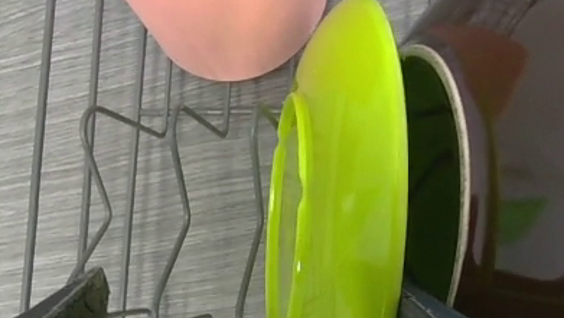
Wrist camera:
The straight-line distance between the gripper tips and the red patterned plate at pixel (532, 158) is seven centimetres.
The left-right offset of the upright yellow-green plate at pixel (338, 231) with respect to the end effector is two centimetres right.
